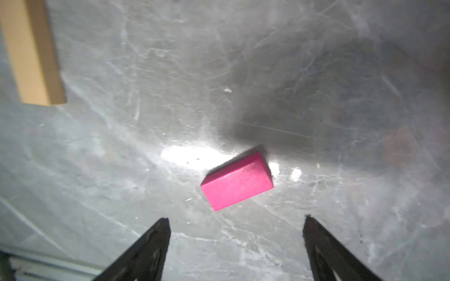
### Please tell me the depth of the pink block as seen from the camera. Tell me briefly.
It's about 0.137m away.

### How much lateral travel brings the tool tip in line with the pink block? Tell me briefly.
Close to 0.011m right.

